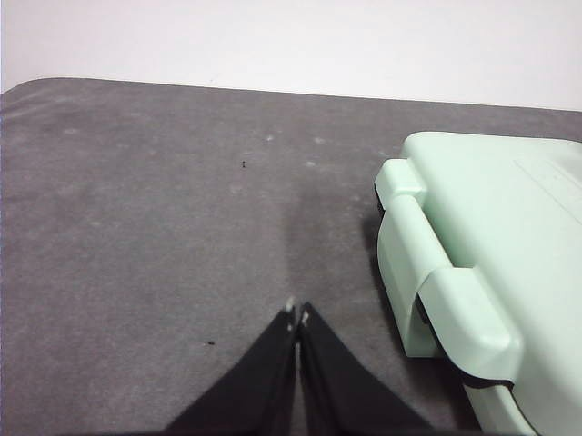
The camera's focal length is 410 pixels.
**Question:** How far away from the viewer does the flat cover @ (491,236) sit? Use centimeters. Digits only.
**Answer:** 21.5

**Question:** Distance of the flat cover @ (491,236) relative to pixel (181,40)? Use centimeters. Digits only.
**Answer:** 56.2

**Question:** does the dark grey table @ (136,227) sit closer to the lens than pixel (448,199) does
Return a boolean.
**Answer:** false

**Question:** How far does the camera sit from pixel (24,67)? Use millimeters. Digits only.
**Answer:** 626

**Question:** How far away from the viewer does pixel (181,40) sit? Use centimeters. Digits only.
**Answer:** 62.0

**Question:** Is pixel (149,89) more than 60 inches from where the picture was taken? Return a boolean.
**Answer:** false

